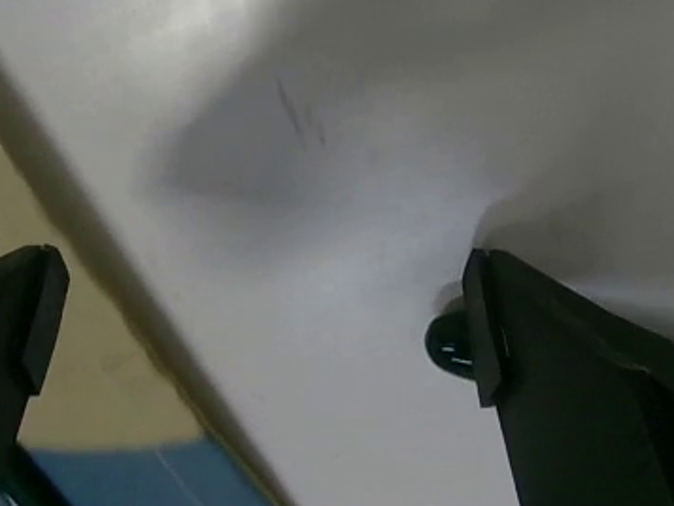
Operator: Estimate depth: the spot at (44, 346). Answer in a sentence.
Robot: The distance from the camera to the spot at (44, 346) is 14.8 centimeters.
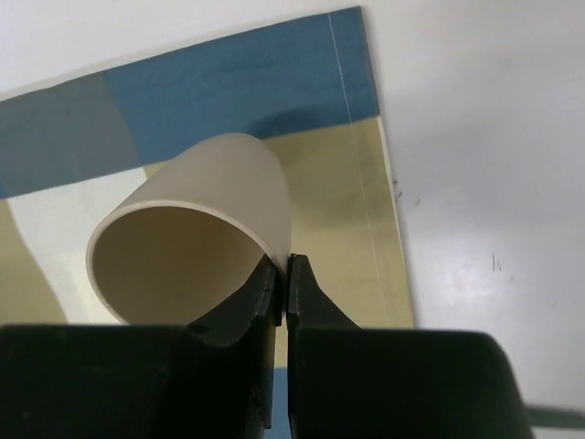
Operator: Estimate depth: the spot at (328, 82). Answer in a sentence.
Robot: The distance from the camera to the spot at (328, 82) is 24.1 centimeters.
